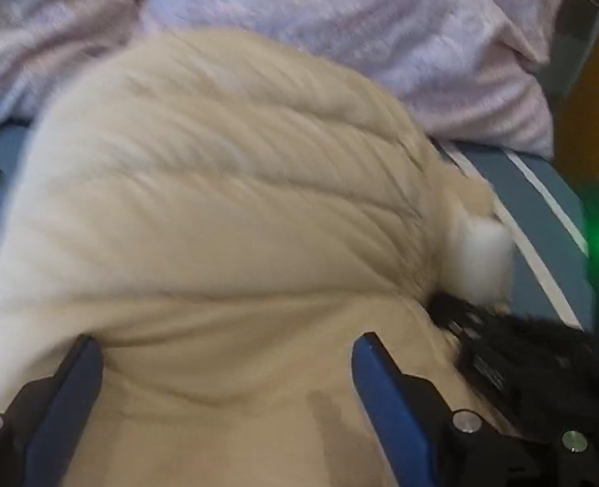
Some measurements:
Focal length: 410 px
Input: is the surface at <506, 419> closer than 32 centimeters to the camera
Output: yes
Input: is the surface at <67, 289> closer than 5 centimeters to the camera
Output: no
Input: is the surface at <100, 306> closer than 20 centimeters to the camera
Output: yes
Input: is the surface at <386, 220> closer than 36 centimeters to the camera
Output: yes
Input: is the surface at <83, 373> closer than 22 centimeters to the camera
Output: yes
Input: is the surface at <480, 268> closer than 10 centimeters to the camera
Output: no
